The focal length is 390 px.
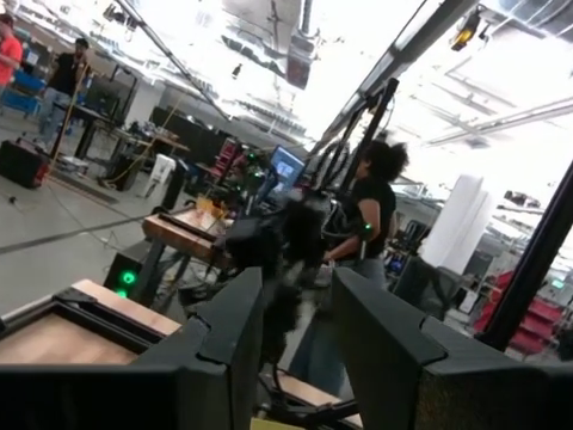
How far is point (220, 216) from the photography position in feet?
7.691

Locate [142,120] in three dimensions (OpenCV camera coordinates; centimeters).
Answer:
(-206.7, -135.9, 543.0)

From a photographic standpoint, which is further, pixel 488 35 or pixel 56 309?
pixel 488 35

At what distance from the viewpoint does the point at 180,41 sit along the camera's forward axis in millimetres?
5359

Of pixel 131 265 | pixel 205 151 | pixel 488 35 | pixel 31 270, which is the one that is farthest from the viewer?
pixel 205 151

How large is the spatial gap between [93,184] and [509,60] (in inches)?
202.62

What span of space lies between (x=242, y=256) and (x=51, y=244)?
3.279 metres

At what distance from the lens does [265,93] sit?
5.451m

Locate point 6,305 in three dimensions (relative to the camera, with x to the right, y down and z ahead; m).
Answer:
(-1.579, 0.508, 2.072)

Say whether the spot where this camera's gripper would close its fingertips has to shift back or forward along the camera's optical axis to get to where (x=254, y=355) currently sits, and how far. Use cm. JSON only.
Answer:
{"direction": "back", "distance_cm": 2.6}

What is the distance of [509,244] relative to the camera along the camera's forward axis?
5298 millimetres

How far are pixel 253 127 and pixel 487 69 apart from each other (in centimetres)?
298.2

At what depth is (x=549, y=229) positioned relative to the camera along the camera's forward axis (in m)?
0.663

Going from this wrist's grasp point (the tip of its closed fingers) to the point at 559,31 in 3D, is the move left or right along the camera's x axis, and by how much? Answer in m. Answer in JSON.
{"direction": "right", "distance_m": 1.511}

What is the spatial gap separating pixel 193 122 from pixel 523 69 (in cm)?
394.3

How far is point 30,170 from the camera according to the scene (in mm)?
4098

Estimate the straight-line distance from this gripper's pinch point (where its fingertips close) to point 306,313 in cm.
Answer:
32.7

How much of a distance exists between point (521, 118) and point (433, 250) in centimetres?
190.7

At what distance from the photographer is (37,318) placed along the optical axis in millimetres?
632

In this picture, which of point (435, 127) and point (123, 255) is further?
point (435, 127)

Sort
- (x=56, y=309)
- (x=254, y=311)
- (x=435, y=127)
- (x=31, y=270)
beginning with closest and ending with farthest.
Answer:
(x=254, y=311)
(x=56, y=309)
(x=31, y=270)
(x=435, y=127)

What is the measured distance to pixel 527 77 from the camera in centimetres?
354.1

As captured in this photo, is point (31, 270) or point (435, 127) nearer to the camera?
point (31, 270)

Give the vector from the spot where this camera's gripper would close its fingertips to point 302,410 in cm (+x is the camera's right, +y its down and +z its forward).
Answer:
(2.4, 33.4, 58.7)

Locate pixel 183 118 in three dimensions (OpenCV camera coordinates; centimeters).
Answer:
(-148.6, -137.6, 546.9)

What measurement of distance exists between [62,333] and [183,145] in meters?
5.115

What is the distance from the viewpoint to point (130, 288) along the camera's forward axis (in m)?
2.098
